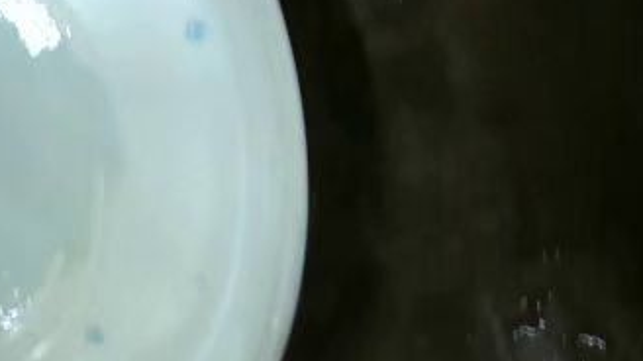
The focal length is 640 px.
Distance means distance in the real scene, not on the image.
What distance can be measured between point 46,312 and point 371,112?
75 mm

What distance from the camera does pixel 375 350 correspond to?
125mm

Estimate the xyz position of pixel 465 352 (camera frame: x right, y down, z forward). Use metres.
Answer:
(0.027, 0.033, 0.125)

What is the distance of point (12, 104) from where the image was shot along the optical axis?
0.380 feet

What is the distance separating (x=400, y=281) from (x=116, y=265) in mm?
54

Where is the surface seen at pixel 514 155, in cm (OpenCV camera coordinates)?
(3.3, -0.4, 11.8)

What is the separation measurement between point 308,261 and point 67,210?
0.048 metres

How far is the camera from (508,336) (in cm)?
12.4

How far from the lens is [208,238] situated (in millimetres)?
115

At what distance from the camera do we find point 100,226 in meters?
0.118

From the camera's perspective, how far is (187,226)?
0.115 metres

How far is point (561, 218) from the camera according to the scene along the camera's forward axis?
4.72 inches

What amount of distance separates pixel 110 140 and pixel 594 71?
8.5cm

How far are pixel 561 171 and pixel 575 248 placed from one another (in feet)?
0.046

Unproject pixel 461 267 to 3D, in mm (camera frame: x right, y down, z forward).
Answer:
(25, 16, 122)

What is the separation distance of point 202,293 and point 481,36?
66 millimetres

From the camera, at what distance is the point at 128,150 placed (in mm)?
116

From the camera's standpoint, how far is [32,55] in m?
0.114
